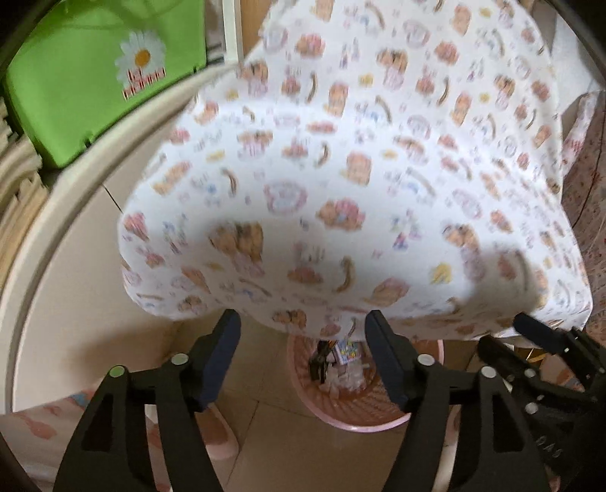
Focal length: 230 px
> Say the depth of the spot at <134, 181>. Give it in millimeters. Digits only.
271
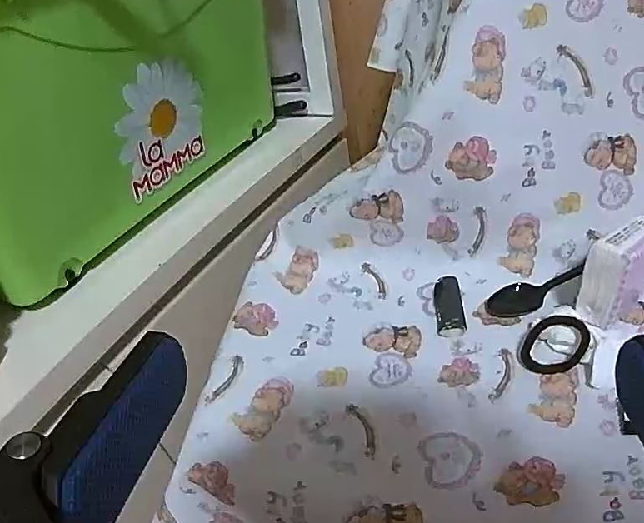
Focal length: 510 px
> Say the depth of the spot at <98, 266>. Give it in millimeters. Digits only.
412
